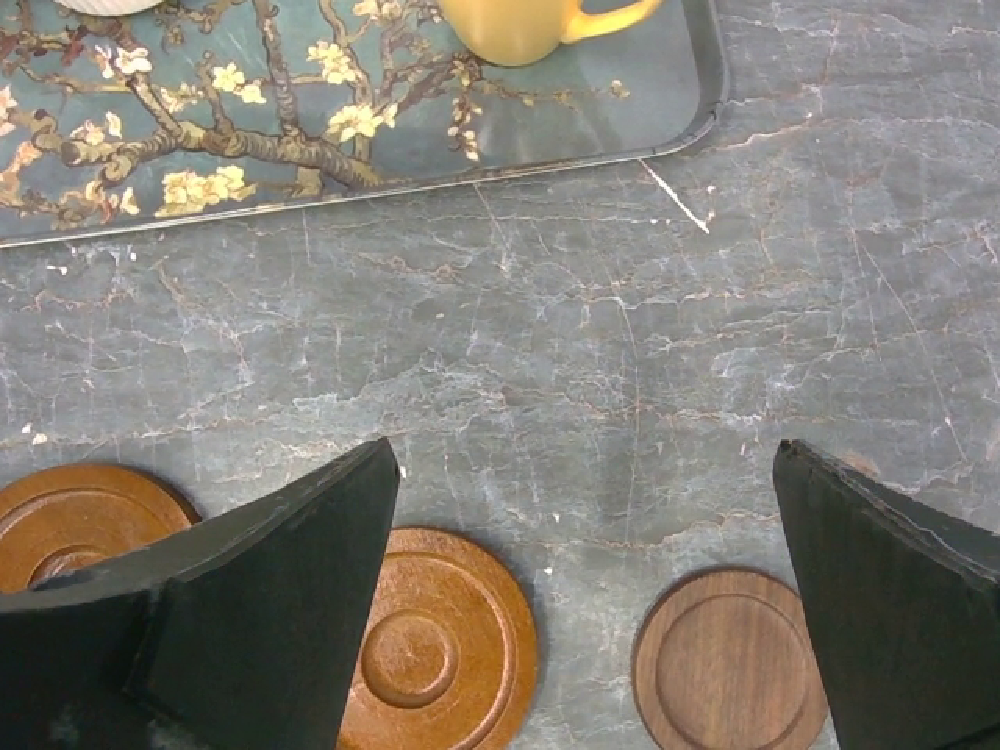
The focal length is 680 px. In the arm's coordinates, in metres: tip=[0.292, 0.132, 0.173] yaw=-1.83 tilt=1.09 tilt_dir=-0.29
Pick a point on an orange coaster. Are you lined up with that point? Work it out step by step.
Orange coaster: pixel (85, 511)
Going straight down, the gripper lands at: (564, 484)
Error right in the image ≈ -0.205 m
Error up in the image ≈ -0.013 m
Image right, in the arm's axes = (cos(yaw), sin(yaw)) = (cos(-1.83), sin(-1.83)) = (-0.256, -0.967)
Image up, in the arm's axes = (-sin(yaw), cos(yaw)) = (0.967, -0.256)
Move = error right · image right + error up · image up = -0.205 · (-0.256, -0.967) + (-0.013) · (0.967, -0.256) = (0.040, 0.202) m
Goal = tip + move = (0.292, 0.132) + (0.040, 0.202) = (0.332, 0.334) m
Length of the move = √(0.040² + 0.202²) = 0.206 m
Lined up (within 0.02 m)? 0.206 ≥ 0.02, so no
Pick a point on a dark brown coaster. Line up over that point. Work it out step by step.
Dark brown coaster: pixel (728, 688)
Going straight down, the gripper lands at: (564, 484)
Error right in the image ≈ 0.073 m
Error up in the image ≈ -0.087 m
Image right, in the arm's axes = (cos(yaw), sin(yaw)) = (cos(-1.83), sin(-1.83)) = (-0.256, -0.967)
Image up, in the arm's axes = (-sin(yaw), cos(yaw)) = (0.967, -0.256)
Move = error right · image right + error up · image up = 0.073 · (-0.256, -0.967) + (-0.087) · (0.967, -0.256) = (-0.103, -0.048) m
Goal = tip + move = (0.292, 0.132) + (-0.103, -0.048) = (0.189, 0.084) m
Length of the move = √((-0.103)² + (-0.048)²) = 0.114 m
Lined up before moving (within 0.02 m)? 0.114 ≥ 0.02, so no
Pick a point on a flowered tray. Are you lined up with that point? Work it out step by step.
Flowered tray: pixel (196, 110)
Going straight down, the gripper lands at: (564, 484)
Error right in the image ≈ -0.181 m
Error up in the image ≈ 0.178 m
Image right, in the arm's axes = (cos(yaw), sin(yaw)) = (cos(-1.83), sin(-1.83)) = (-0.256, -0.967)
Image up, in the arm's axes = (-sin(yaw), cos(yaw)) = (0.967, -0.256)
Move = error right · image right + error up · image up = -0.181 · (-0.256, -0.967) + 0.178 · (0.967, -0.256) = (0.218, 0.129) m
Goal = tip + move = (0.292, 0.132) + (0.218, 0.129) = (0.510, 0.261) m
Length of the move = √(0.218² + 0.129²) = 0.253 m
Lined up (within 0.02 m)? 0.253 ≥ 0.02, so no
